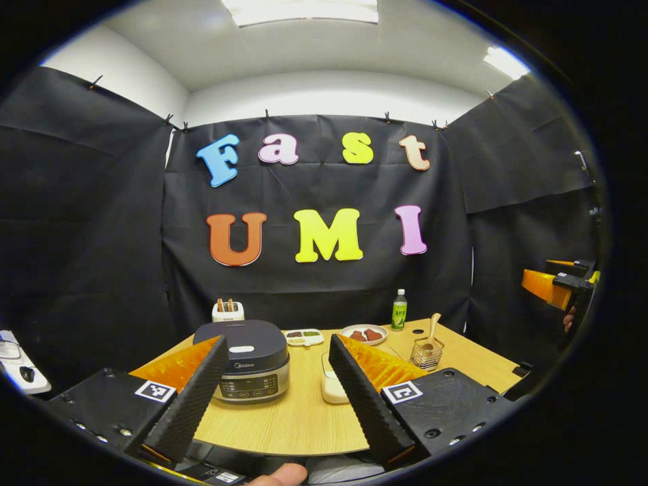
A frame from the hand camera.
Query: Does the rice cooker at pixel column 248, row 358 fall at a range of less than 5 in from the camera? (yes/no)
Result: No.
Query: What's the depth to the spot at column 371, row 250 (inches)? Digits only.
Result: 42.3
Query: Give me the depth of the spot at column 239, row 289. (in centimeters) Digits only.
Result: 98.1
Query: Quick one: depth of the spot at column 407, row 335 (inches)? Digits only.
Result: 30.6
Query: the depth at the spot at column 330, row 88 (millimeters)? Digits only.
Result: 1259
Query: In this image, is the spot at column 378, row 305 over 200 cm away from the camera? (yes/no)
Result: No.
